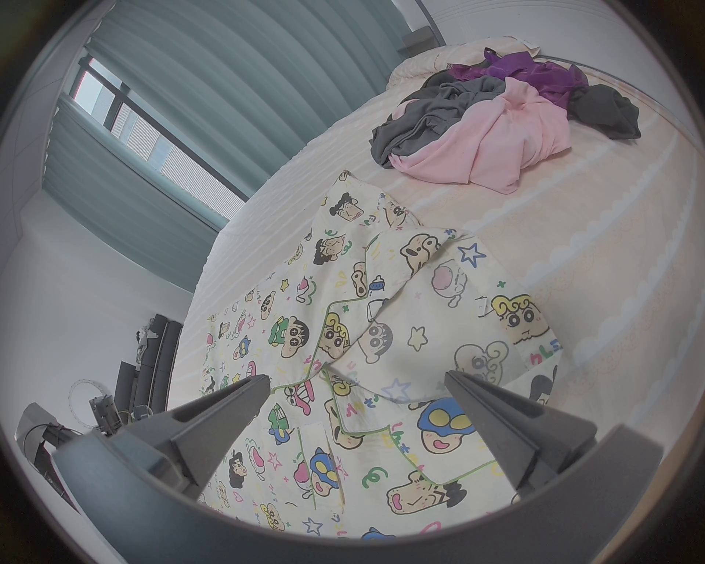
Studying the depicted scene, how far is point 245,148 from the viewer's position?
1.124m

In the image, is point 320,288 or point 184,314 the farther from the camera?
point 184,314

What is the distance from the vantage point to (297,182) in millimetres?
614

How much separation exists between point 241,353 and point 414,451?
0.330 metres

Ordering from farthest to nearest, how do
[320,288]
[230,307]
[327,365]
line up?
[230,307], [320,288], [327,365]

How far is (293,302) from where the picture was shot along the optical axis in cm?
26.3

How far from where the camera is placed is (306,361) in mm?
211

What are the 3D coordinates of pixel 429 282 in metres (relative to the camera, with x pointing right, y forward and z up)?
(0.074, 0.174, 0.000)

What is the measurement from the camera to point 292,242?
15.49 inches

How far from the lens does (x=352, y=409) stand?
5.96 inches

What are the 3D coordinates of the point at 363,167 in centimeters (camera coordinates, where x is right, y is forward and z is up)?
(2.5, 38.5, 25.6)

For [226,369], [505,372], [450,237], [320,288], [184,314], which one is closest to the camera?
[505,372]

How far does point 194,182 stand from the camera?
1233mm

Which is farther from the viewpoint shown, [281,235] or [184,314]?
[184,314]

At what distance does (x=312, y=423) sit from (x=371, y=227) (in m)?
0.248

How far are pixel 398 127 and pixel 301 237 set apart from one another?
10.64 inches

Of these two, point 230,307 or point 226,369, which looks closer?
point 226,369

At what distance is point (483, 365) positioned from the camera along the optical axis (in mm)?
117

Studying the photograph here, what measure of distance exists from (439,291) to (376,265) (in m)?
0.075

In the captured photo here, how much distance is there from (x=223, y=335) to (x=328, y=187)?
1.452ft

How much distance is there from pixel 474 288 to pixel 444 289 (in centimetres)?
2.7

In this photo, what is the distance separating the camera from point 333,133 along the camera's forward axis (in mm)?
742

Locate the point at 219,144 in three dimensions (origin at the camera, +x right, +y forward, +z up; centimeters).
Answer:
(-98.7, 103.9, 102.4)
